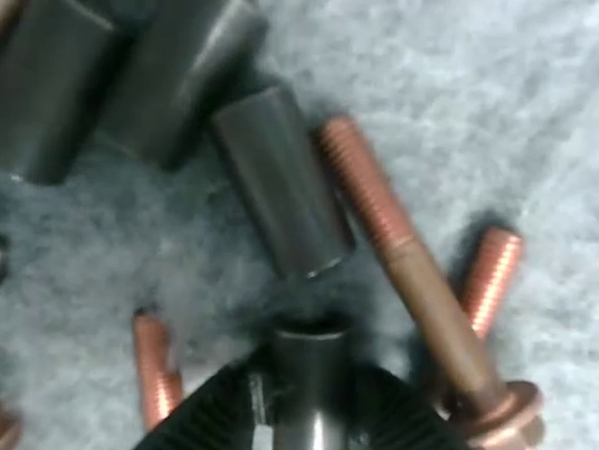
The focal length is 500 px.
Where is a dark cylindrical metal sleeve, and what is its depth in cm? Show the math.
Position in the image: (262, 133)
Opposite edges: (247, 98), (320, 270)
Span in the image = √((320 − 247)² + (270 − 98)²) = 187 px
Real span ≈ 3.4 cm
Depth = focal length × real span ÷ span in the image = 500 × 3.4 ÷ 187 = 9.1 cm
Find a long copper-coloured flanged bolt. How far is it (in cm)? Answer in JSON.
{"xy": [500, 422], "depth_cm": 9.7}
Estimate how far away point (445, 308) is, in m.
0.100
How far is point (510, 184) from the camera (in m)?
0.104
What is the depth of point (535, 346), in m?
0.114
